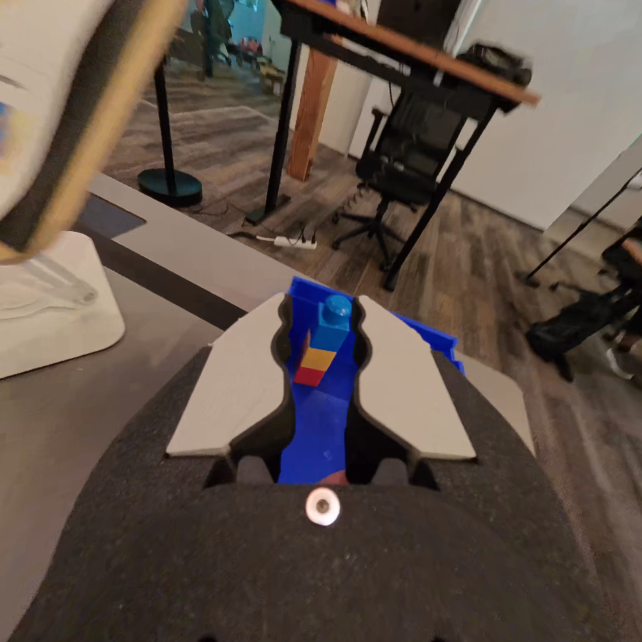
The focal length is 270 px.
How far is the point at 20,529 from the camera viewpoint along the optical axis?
19.6cm

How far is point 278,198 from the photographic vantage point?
2174 mm

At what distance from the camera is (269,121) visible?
3.550 m

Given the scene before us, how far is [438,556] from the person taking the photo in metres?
0.043

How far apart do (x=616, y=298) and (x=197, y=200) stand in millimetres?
3449

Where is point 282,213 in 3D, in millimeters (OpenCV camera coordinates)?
(-295, -826, 2076)

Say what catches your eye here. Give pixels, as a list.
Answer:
- blue bin (437,342)
- office chair (399,167)

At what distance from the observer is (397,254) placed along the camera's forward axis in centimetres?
215.3

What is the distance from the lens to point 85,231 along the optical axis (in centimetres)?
40.5

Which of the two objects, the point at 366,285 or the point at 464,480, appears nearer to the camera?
the point at 464,480

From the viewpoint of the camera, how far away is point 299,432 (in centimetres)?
30.2

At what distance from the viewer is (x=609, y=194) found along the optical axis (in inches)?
134.44

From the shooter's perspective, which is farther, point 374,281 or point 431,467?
point 374,281

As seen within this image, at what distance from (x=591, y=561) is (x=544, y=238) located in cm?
395.9

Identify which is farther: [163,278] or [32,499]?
[163,278]

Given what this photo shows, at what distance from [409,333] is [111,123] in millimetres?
202

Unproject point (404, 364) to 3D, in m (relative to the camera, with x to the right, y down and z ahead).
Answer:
(0.027, 0.014, 0.086)

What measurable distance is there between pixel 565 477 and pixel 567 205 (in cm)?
373.9
